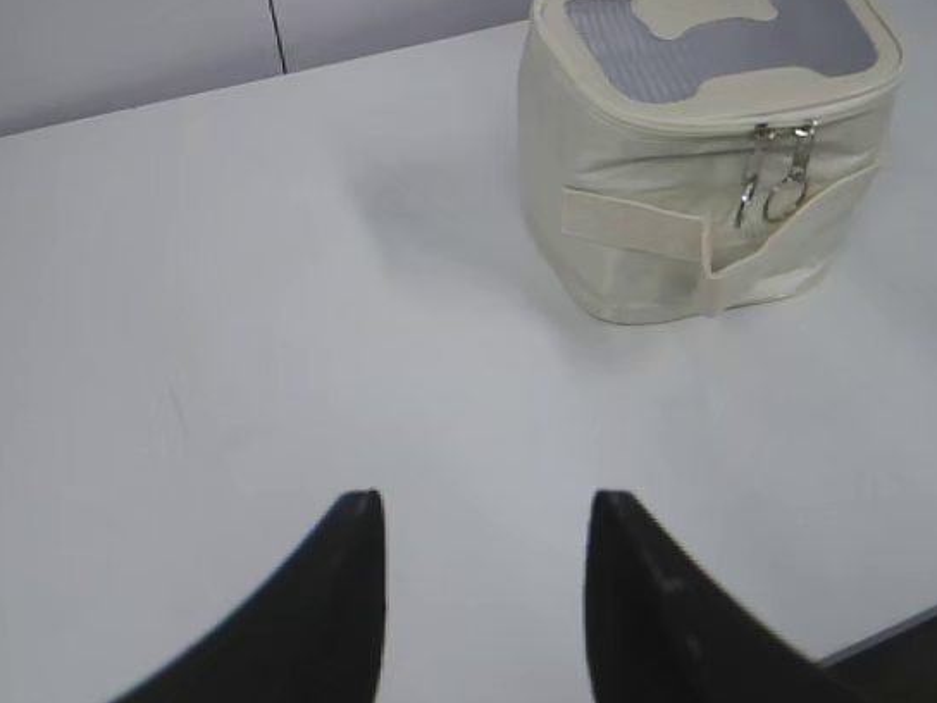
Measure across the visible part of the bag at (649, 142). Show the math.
Actual size ~ 19.3 cm
Endpoints: (520, 150), (886, 130)
Apparent size = sqrt((886 - 520)**2 + (150 - 130)**2) = 367 px
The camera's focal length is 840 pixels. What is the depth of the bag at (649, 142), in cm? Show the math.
Depth = focal length * actual size / apparent size = 840 * 19.3 / 367 = 44.2 cm
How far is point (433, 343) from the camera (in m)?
0.483
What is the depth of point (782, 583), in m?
0.378
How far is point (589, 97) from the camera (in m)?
0.408
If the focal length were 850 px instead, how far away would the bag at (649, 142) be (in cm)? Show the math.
Depth = focal length * actual size / apparent size = 850 * 19.3 / 367 = 44.7 cm
